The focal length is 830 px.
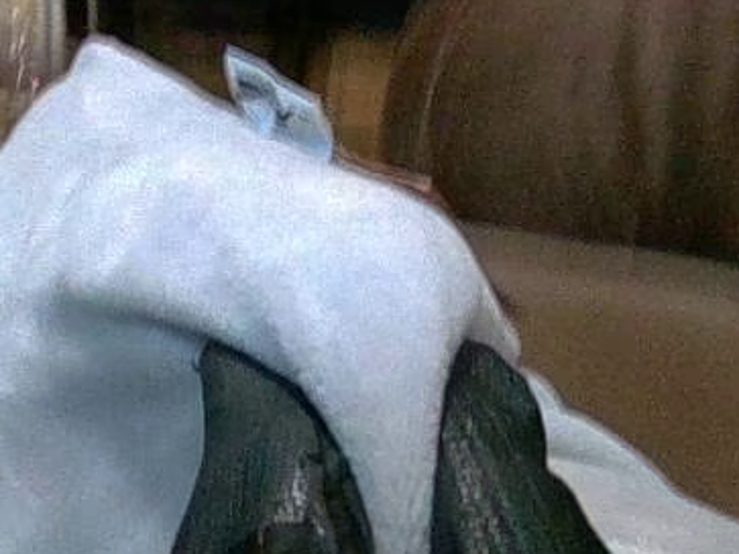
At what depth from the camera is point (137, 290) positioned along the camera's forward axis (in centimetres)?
9.1

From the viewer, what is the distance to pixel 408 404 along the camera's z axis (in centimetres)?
6.8

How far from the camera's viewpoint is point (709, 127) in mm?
694

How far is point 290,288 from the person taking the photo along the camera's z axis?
7.5 cm

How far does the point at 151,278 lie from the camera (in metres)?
0.090

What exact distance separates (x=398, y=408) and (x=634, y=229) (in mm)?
678

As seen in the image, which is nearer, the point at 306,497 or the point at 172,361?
the point at 306,497

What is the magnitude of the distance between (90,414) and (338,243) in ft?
0.150

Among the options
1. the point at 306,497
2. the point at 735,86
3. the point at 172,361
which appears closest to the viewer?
the point at 306,497

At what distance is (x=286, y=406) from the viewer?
0.223 ft

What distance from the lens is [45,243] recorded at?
4.19 inches

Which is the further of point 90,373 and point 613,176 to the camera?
point 613,176

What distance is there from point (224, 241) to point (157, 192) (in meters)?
0.019

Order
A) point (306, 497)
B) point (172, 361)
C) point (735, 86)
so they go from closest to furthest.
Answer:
point (306, 497)
point (172, 361)
point (735, 86)

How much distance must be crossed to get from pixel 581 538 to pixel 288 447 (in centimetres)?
2.3

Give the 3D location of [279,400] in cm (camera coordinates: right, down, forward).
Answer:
(-0.8, 1.0, 6.9)

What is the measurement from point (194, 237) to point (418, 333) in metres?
0.031

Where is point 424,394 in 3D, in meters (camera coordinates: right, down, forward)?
(0.004, 0.010, 0.069)

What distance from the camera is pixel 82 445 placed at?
104 mm

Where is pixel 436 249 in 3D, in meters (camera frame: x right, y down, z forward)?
(0.006, -0.003, 0.082)

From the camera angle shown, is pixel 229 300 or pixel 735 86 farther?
pixel 735 86

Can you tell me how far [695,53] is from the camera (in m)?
0.708

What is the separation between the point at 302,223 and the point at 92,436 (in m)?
0.044
